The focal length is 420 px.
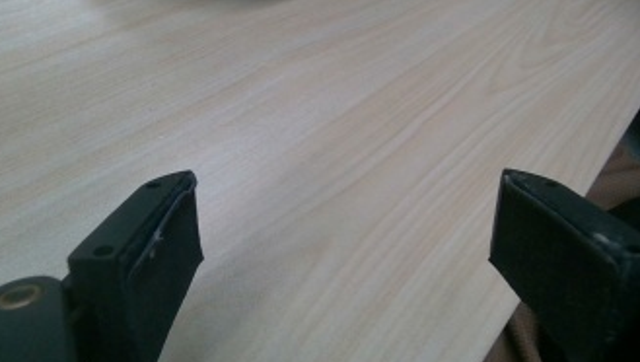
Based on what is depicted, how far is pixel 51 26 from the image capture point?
0.525 feet

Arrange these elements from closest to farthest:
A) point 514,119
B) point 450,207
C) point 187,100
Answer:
point 187,100 → point 450,207 → point 514,119

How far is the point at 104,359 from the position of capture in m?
0.066

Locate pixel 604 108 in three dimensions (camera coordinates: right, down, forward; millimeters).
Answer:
(178, -46, 268)

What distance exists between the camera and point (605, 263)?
2.74 inches

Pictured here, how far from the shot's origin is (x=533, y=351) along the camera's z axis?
0.209 metres

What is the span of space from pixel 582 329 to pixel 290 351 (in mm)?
89

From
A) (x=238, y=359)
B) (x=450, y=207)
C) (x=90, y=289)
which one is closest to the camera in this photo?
(x=90, y=289)

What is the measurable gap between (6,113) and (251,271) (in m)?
0.100

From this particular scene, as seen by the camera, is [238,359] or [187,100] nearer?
[238,359]

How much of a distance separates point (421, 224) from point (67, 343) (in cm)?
14.7

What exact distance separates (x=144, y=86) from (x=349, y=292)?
0.112 metres

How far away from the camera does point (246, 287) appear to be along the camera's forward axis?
143 mm

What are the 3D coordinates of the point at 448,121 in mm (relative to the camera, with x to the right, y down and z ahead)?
(64, -30, 213)

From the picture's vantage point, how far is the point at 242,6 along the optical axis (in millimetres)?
200

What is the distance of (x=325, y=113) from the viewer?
18.8 cm

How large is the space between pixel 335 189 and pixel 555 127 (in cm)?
14.7

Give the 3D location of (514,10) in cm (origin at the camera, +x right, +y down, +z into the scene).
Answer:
(13.1, -11.5, 28.6)

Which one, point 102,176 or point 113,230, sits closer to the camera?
point 113,230

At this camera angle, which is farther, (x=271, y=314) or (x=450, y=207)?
(x=450, y=207)

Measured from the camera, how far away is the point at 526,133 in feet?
0.752

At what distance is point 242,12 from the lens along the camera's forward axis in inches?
7.82

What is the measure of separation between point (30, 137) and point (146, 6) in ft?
0.254
